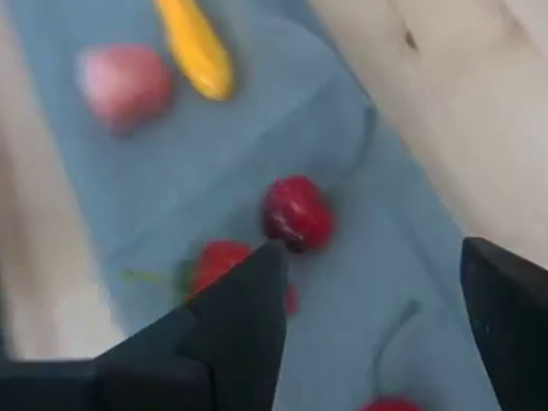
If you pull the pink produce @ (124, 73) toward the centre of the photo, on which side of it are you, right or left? right
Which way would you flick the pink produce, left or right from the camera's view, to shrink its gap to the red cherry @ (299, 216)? right
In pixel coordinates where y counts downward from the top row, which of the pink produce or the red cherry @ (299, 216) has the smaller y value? the pink produce
